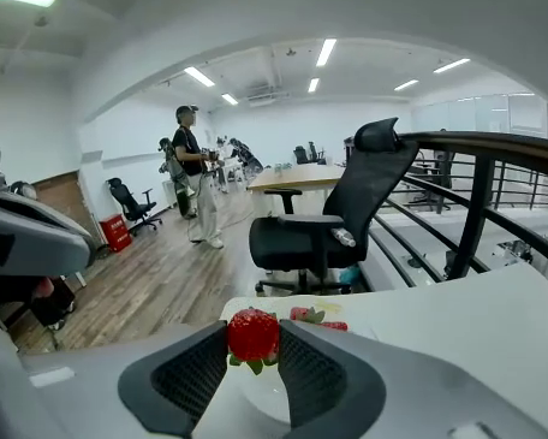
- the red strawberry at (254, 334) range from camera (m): 0.09
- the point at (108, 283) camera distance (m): 1.51
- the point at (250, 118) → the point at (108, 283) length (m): 5.86
